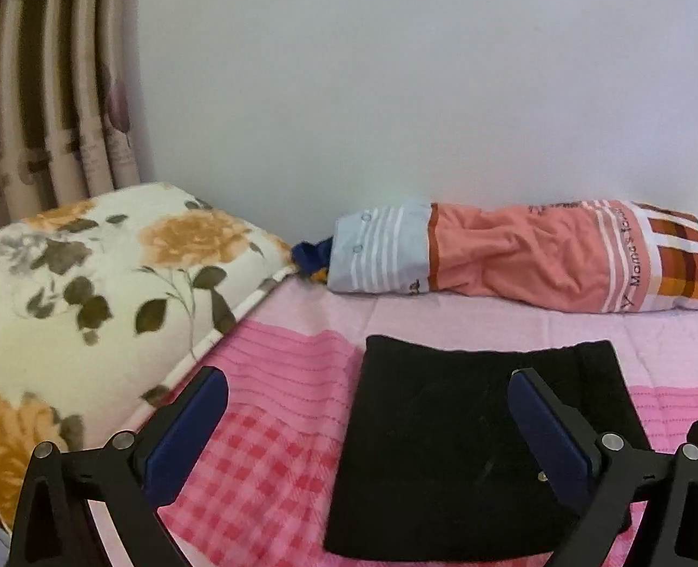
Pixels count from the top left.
**How far into the scene is point column 416, row 252, counting from the camera (m)?**
0.46

**How far is point column 127, row 211 away from point column 538, row 369 (m)?**
0.63

**Less than 0.3 meters between the lens and point column 519, row 156? Write 1 for yes and 0 for no.**
0

**Depth estimate for point column 538, row 369, please. Measure in m.**
0.28

**Work out whether point column 441, row 473 or point column 127, row 211 is the more distant one.**
point column 127, row 211

**What's the distance to point column 437, row 450 from the camera position (m)?**
0.24

**Quick one: depth of point column 356, row 501 (m)?**
0.21

